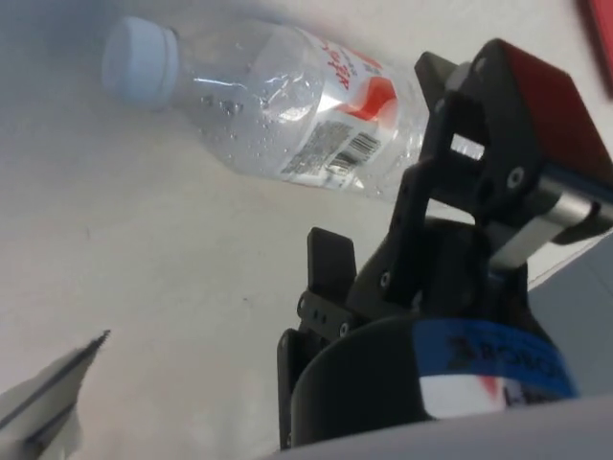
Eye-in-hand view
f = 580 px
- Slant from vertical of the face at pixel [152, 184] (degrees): 90
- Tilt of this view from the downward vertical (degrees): 56
